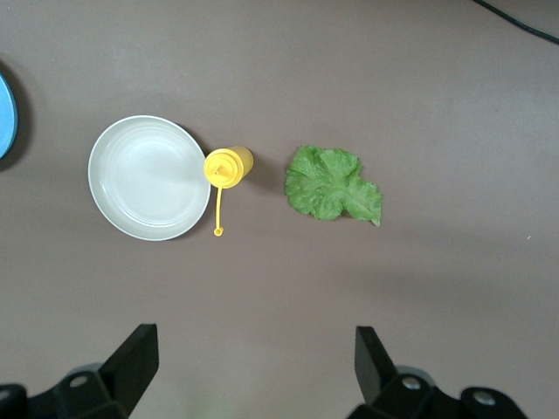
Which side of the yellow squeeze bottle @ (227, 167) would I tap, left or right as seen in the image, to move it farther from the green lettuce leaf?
right
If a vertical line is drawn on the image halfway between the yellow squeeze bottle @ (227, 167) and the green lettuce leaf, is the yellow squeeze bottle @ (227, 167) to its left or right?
left
